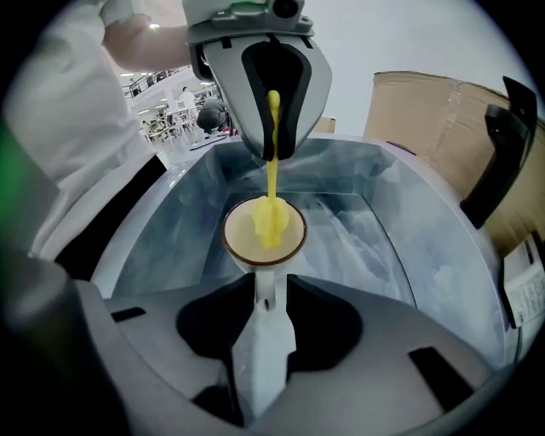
Find the cup and give the pixel. -> (241, 242)
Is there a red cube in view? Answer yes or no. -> No.
